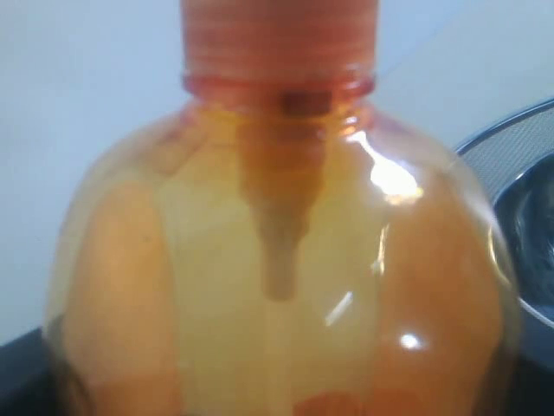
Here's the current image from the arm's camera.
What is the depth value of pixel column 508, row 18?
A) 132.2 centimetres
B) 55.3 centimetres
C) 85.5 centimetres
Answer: B
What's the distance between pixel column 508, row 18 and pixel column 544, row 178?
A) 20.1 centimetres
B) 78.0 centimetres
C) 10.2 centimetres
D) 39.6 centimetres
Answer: D
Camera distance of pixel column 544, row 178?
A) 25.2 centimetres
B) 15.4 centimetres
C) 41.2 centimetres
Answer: A
